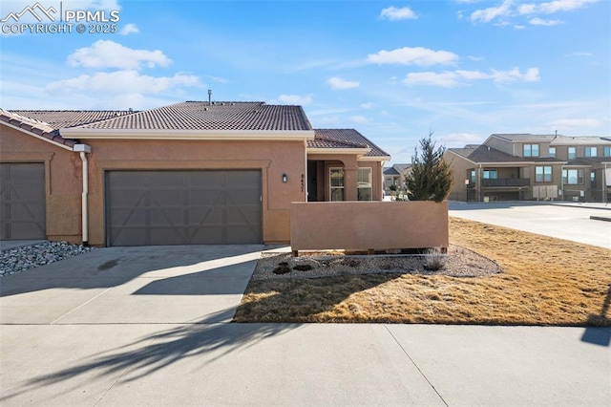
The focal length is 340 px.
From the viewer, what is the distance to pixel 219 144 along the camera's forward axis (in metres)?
10.5

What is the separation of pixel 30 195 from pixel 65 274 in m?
5.02

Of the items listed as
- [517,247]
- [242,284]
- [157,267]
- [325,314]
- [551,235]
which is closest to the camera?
[325,314]

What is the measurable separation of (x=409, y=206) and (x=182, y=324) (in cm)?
617

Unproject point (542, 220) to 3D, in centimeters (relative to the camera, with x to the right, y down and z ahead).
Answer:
(1225, 86, 1748)

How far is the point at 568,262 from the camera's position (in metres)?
7.91

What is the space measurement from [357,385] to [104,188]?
32.8 ft

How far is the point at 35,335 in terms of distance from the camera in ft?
13.8

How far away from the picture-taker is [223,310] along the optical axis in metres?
5.02

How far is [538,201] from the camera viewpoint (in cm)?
3516

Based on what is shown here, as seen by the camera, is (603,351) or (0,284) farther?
(0,284)

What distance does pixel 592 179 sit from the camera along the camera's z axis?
132 feet

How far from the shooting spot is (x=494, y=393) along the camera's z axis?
120 inches

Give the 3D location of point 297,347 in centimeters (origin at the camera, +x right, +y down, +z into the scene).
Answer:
(-9, 164, 388)

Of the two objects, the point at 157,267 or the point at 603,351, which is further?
the point at 157,267

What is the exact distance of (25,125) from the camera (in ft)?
33.2

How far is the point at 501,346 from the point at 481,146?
44.7m

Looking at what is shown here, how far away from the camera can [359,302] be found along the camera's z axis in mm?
5242

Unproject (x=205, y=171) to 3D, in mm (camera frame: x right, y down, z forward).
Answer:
(-3135, -1005, 10641)

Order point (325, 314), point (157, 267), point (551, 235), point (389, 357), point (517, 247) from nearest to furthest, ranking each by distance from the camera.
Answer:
point (389, 357) → point (325, 314) → point (157, 267) → point (517, 247) → point (551, 235)

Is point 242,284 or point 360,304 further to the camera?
point 242,284

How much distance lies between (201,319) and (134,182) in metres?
7.37

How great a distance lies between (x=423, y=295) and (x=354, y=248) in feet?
10.2
